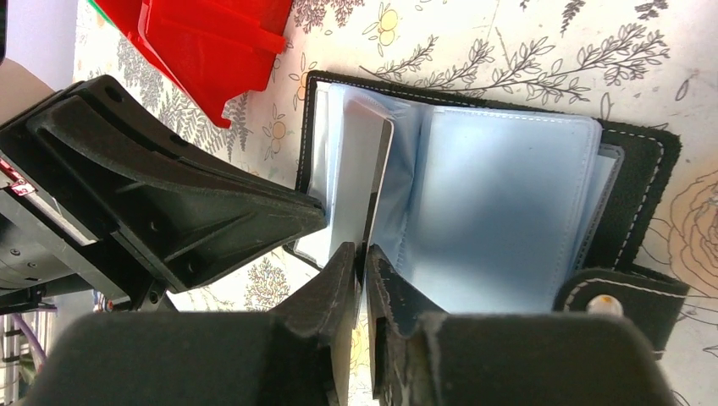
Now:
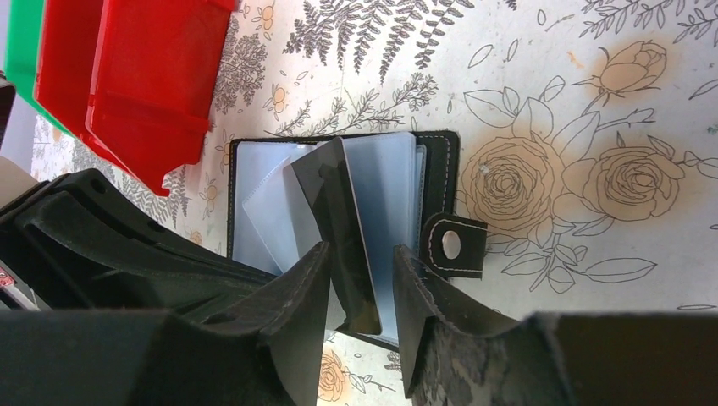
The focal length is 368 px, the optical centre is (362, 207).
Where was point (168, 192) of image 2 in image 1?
[229, 122]
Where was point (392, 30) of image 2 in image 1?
out of view
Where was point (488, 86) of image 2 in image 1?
out of view
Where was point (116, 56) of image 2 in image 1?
out of view
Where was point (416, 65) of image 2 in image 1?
[637, 11]
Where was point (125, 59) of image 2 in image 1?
out of view
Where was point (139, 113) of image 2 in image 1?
[204, 21]
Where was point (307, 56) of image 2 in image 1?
out of view
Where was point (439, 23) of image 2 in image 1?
out of view
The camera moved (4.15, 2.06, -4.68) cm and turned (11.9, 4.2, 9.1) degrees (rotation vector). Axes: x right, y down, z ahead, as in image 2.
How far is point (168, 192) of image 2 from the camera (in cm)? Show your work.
In image 1: (229, 122)
Lens distortion: small
Corrected for the turn = (229, 122) rotated by (-11.9, -4.2, -9.1) degrees = (195, 223)
Shift in y = 223 − 192 = 31 px
Pixels from centre = 223 − 207 = 16 px
Depth = (focal length × move down − pixels from centre × move ahead) ÷ shift = (368 × 2.06 − 16 × (-4.68)) ÷ 31 = (758.08 − (-74.88)) ÷ 31 = 832.96 ÷ 31 = 26.9 cm
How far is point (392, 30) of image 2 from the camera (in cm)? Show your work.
In image 1: out of view, so can't triangulate
Estimated depth ≈ 18.5 cm
